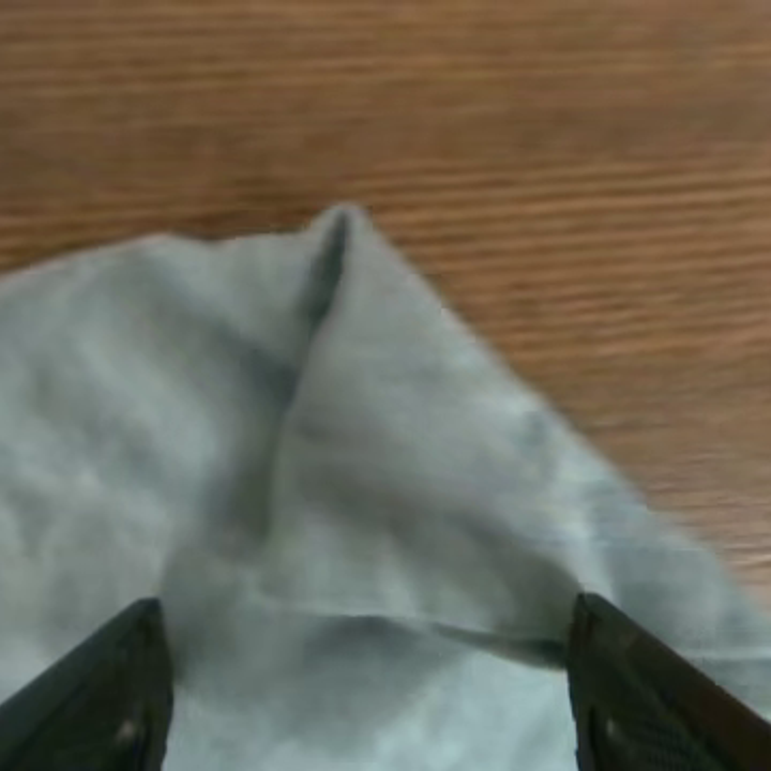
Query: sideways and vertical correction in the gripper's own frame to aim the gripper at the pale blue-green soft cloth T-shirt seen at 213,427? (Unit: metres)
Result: Shift 0.023 metres to the left and 0.022 metres up.
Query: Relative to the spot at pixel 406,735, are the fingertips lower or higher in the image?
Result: In the image, the fingertips appear higher than the spot at pixel 406,735.
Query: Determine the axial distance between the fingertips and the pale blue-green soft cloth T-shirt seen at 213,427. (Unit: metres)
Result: 0.018 metres along the approach axis.
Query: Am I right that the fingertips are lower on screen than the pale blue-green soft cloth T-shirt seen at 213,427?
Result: Yes.
